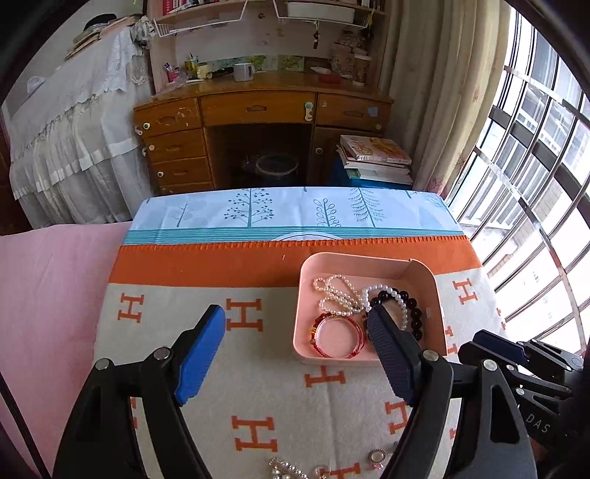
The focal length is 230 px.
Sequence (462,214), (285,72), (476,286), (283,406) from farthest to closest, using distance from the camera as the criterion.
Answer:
(285,72) → (462,214) → (476,286) → (283,406)

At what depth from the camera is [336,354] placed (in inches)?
9.38

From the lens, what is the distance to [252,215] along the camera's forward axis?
14.55 inches

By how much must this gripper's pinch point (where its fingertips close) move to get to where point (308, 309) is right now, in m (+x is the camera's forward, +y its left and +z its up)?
(0.139, -0.019, -0.038)

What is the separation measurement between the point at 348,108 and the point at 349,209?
68.6 cm

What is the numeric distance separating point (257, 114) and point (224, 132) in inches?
12.48

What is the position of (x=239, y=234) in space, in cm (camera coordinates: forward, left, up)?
(34.5, 8.4, 2.4)

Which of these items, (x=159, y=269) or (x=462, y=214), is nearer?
(x=159, y=269)

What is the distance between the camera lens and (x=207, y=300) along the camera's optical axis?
275mm

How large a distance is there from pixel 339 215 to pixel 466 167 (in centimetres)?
76.4

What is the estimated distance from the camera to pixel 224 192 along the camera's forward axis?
0.407m

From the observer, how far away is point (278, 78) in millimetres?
865

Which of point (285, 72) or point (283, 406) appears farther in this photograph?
point (285, 72)

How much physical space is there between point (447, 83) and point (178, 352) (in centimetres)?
81.3

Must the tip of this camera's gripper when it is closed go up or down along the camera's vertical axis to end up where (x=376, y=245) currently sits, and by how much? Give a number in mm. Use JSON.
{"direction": "up", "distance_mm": 41}

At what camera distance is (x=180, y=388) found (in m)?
0.060

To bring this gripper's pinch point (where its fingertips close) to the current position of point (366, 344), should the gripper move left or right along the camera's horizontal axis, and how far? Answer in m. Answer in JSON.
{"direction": "right", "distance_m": 0.087}

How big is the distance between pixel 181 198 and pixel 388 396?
1.524 ft

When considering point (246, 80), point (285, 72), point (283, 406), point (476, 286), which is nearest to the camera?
point (283, 406)

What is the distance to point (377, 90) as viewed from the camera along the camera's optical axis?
0.852 meters

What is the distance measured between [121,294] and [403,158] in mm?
917

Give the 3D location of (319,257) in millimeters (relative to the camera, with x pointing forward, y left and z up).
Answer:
(274, -32, -9)

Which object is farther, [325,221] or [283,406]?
[325,221]

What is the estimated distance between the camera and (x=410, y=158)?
735 mm

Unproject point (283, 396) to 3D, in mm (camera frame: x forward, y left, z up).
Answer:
(209, 12, -159)

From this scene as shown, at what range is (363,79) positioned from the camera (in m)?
0.849

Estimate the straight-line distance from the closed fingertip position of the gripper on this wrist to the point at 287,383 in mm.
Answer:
143
